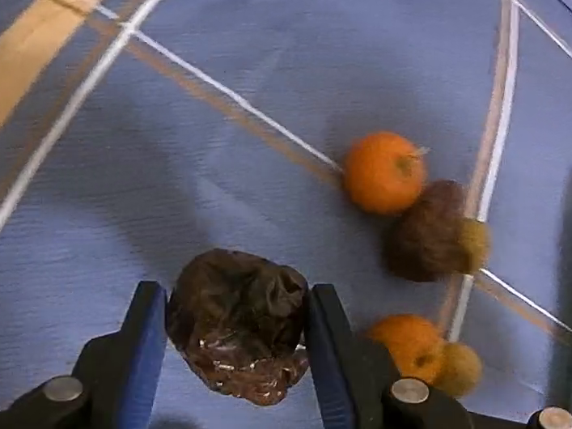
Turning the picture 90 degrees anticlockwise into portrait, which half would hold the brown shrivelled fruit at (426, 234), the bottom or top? Top.
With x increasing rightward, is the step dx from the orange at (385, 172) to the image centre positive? No.
